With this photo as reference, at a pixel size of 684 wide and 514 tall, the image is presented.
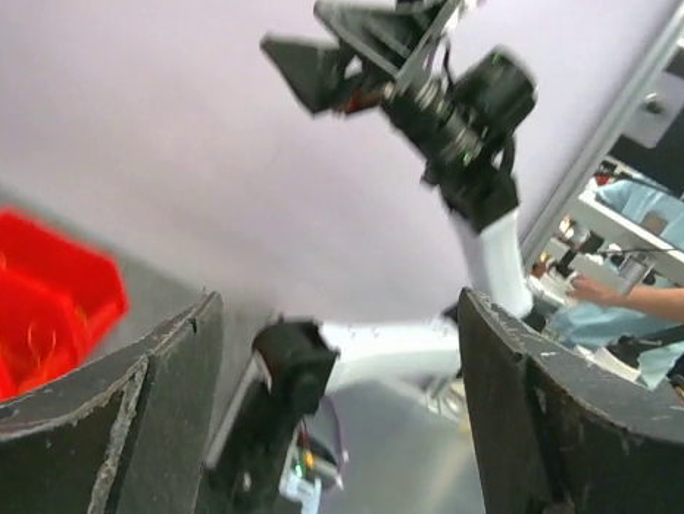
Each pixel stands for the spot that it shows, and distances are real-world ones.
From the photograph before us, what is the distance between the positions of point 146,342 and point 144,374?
0.058ft

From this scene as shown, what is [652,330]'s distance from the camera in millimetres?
1448

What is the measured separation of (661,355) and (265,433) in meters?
1.241

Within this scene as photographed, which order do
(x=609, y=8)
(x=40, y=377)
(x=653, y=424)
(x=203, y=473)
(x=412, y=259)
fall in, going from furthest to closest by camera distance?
(x=412, y=259)
(x=609, y=8)
(x=203, y=473)
(x=40, y=377)
(x=653, y=424)

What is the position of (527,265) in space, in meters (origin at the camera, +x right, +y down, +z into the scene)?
(0.277, 0.013, 0.859)

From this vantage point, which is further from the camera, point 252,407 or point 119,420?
point 252,407

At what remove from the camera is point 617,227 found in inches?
38.25

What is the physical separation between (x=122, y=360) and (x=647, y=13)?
0.877 meters

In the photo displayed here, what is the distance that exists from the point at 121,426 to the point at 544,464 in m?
0.062

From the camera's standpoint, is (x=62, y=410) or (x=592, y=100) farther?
(x=592, y=100)

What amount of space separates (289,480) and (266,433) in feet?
0.191

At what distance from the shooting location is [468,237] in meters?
0.604

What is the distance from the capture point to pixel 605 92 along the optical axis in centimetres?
79.7

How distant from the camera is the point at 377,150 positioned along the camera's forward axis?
2.815 ft

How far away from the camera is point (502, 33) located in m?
0.781

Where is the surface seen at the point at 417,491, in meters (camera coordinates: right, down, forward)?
(0.093, 0.290, 0.724)

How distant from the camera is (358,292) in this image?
0.935m

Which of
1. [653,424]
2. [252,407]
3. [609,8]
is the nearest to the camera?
[653,424]

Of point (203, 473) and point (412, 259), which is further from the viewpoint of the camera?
point (412, 259)

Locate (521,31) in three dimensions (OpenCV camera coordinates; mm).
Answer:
(248, -311, 779)

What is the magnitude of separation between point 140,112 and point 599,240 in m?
0.796

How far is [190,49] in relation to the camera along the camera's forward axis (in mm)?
825

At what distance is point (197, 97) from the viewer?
2.778ft
